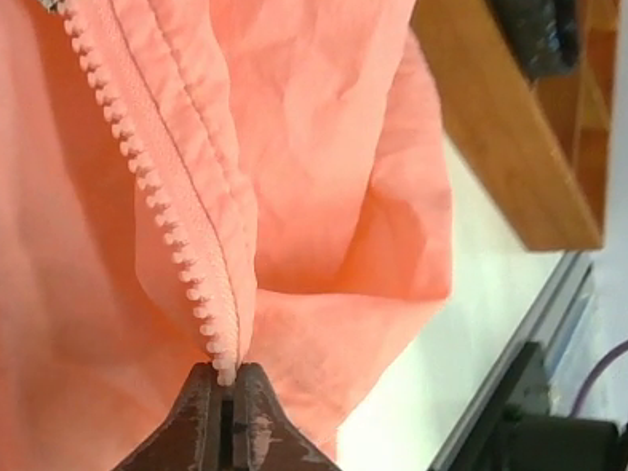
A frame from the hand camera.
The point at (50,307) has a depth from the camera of 14.8 cm.
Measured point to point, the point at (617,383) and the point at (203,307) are 67.2 cm apart.
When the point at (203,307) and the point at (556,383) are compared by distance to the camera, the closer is the point at (203,307).
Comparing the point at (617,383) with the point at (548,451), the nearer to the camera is the point at (548,451).
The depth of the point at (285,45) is 15.5 cm.
